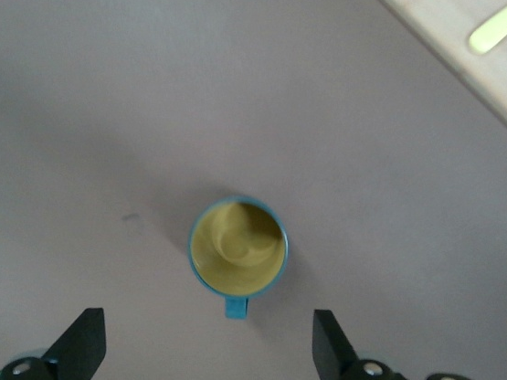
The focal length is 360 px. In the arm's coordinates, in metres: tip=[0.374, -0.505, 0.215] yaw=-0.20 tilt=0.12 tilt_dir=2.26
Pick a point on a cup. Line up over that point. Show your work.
Cup: pixel (237, 242)
Going straight down, the gripper lands at: (241, 251)
Gap right in the picture ~ -0.004 m
Gap up in the picture ~ 0.009 m
Picture right, in the arm's axes = (cos(yaw), sin(yaw)) = (cos(-0.20), sin(-0.20)) = (0.980, -0.199)
Picture up, in the arm's axes = (-sin(yaw), cos(yaw)) = (0.199, 0.980)
Move = gap right * picture right + gap up * picture up = -0.004 * (0.980, -0.199) + 0.009 * (0.199, 0.980) = (-0.002, 0.010) m
New position = tip + move = (0.374, -0.505) + (-0.002, 0.010) = (0.372, -0.495) m
Length of the move = sqrt((-0.002)**2 + 0.010**2) = 0.010 m
Lined up already (within 0.02 m)? 0.010 < 0.02, so yes
